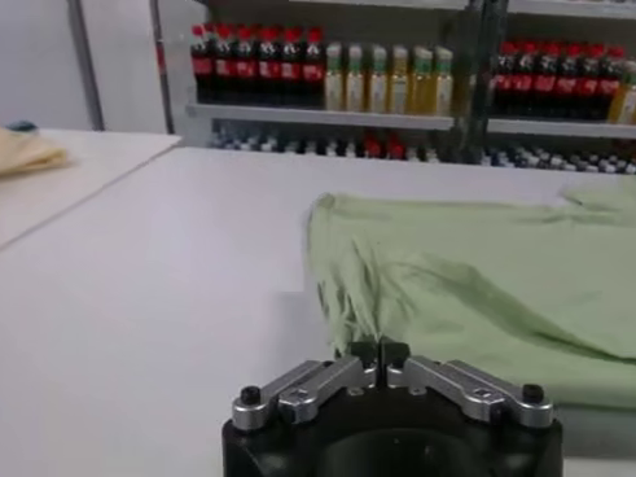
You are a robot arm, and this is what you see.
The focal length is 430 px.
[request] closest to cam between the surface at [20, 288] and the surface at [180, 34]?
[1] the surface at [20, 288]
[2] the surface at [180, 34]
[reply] 1
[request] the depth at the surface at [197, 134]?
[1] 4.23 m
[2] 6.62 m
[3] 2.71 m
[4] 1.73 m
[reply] 4
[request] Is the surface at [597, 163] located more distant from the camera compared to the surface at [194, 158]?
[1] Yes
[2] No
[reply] 1
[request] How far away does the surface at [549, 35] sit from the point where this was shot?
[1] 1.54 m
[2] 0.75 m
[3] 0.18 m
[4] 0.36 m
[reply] 1
